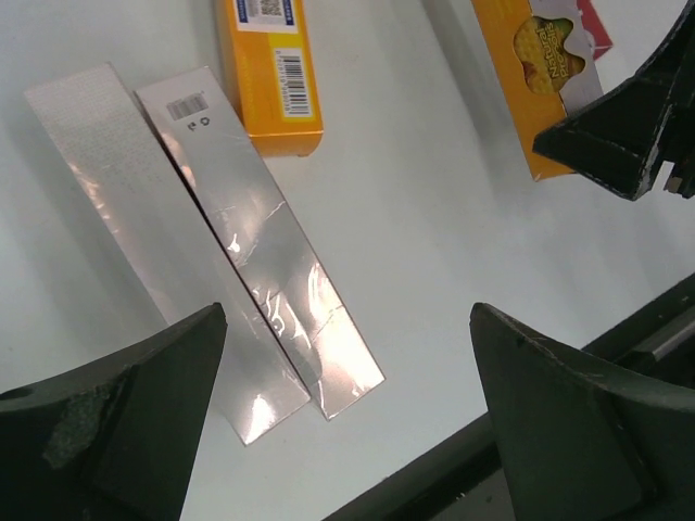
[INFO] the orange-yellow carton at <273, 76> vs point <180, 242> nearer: Point <180, 242>
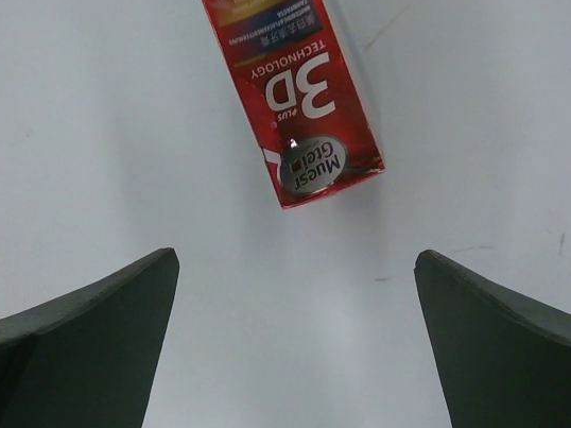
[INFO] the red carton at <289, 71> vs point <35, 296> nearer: The red carton at <289, 71>
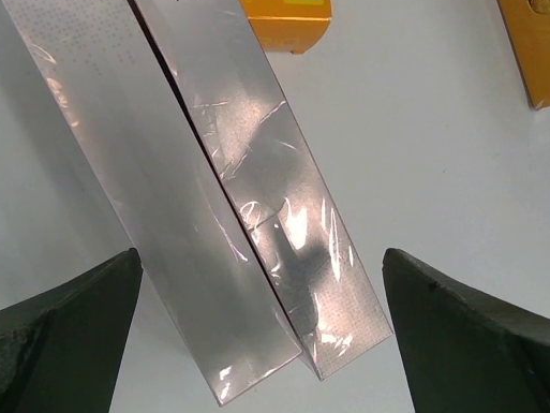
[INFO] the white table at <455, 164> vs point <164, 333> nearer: Point <164, 333>
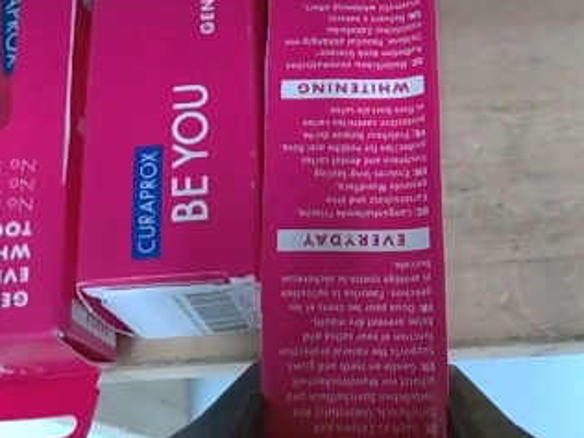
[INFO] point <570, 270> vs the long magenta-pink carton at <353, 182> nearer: The long magenta-pink carton at <353, 182>
